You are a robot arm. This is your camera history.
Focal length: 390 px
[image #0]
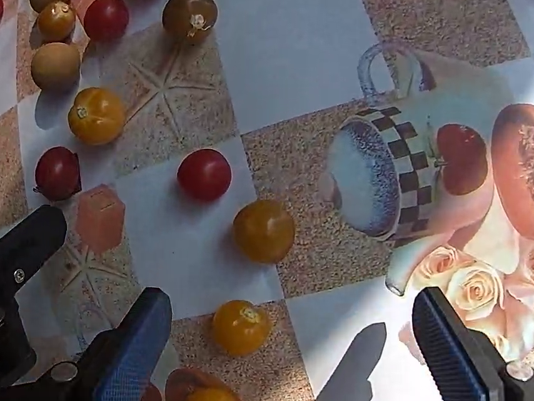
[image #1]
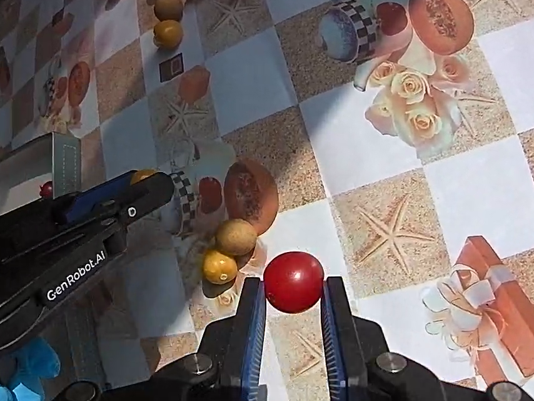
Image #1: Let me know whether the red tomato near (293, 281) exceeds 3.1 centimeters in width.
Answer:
No.
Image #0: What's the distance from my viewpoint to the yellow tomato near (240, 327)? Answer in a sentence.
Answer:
It's about 13.2 centimeters away.
